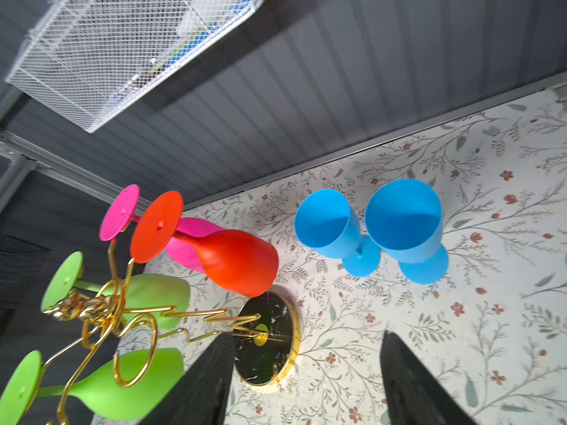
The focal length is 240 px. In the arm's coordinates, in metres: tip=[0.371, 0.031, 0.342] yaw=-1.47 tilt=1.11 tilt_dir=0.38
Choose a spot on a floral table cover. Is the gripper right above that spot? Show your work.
Floral table cover: pixel (534, 331)
Spot straight below the gripper: (419, 364)
Error right in the image ~ 0.140 m
Error up in the image ~ 0.029 m
Image right, in the arm's axes = (cos(yaw), sin(yaw)) = (cos(-1.47), sin(-1.47)) = (0.101, -0.995)
Image up, in the arm's axes = (-sin(yaw), cos(yaw)) = (0.995, 0.101)
Move = error right * image right + error up * image up = 0.140 * (0.101, -0.995) + 0.029 * (0.995, 0.101) = (0.043, -0.136) m
Target = tip + move = (0.371, 0.031) + (0.043, -0.136) = (0.414, -0.105) m
Distance to move = sqrt(0.043**2 + (-0.136)**2) = 0.143 m
Lined up (within 0.02 m)? 0.143 >= 0.02, so no
